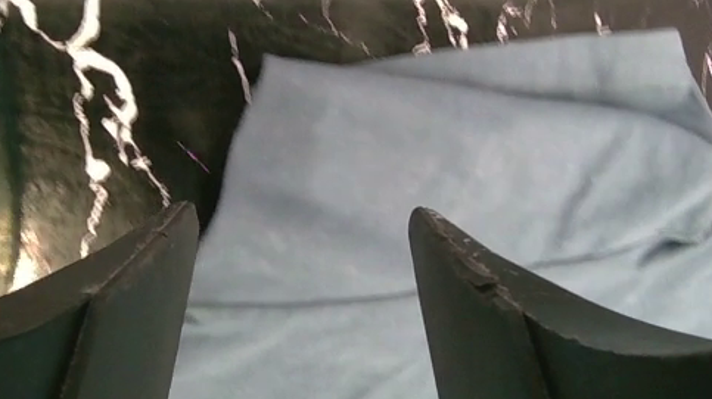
how far to the cloth at (x=578, y=152) from the fingertips Answer: Approximately 157 mm
